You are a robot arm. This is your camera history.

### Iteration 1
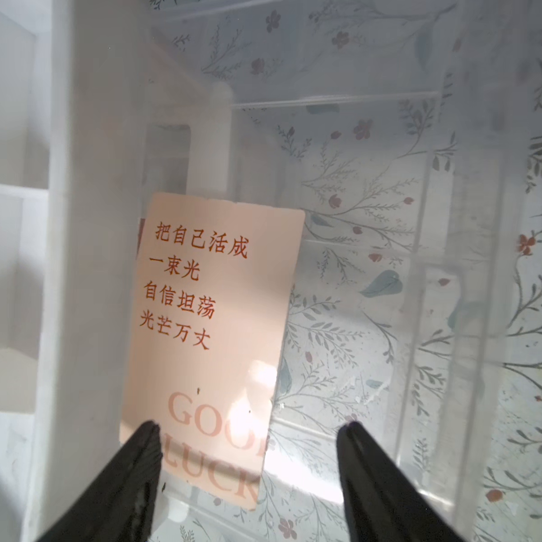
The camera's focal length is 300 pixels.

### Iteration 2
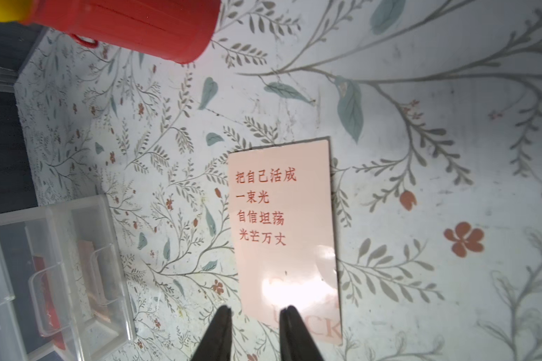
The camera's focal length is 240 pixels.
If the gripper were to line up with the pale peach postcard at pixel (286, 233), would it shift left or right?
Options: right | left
right

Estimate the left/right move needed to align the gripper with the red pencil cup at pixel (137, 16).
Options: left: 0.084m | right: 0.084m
left: 0.084m

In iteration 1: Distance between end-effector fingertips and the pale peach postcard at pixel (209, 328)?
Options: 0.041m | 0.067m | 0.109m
0.067m

